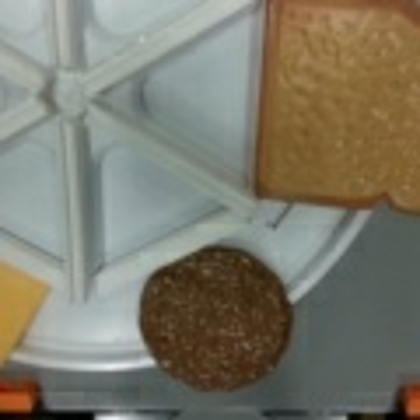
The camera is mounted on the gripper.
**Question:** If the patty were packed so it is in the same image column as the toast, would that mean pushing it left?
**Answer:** no

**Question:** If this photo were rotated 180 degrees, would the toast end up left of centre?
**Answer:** yes

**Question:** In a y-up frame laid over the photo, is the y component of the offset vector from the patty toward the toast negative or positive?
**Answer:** positive

